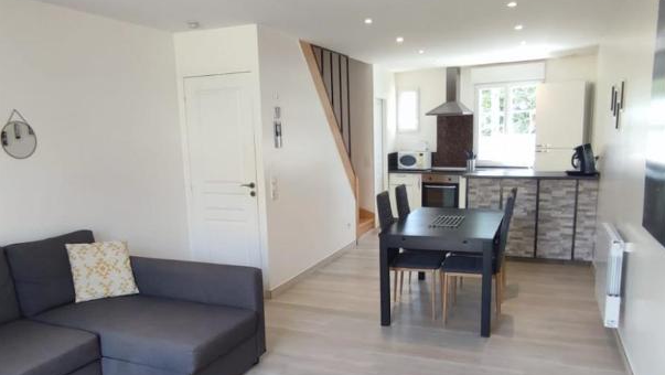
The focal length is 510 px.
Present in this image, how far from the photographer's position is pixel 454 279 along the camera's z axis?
14.9ft

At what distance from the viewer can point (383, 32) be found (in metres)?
4.96

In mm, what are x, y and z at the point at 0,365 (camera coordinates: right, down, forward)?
(-1621, 871, 2428)

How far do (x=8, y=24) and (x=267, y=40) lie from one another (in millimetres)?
1964

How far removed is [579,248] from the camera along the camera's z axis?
554cm

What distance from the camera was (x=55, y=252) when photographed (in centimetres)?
337

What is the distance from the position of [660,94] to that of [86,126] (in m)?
3.68

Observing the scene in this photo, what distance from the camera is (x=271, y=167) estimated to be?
471cm

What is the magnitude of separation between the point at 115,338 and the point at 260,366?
3.11 feet

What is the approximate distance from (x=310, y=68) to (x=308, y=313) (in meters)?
2.60

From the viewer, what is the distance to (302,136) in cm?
528

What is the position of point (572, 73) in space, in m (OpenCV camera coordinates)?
(3.37, -1.58, 7.33)

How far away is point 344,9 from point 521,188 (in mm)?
2984

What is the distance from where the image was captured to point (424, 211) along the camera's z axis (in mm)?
4997

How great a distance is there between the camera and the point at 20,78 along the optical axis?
11.3 ft

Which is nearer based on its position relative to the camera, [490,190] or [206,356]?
[206,356]

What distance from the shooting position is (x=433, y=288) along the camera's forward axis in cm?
439

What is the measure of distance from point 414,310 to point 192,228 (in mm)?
2251

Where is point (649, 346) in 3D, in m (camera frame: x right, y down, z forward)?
(1.59, 0.80, 2.50)

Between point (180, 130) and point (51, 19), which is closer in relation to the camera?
point (51, 19)

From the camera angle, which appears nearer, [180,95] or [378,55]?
[180,95]

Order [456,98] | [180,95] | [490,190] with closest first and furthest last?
[180,95] → [490,190] → [456,98]

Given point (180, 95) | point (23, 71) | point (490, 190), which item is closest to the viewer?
point (23, 71)
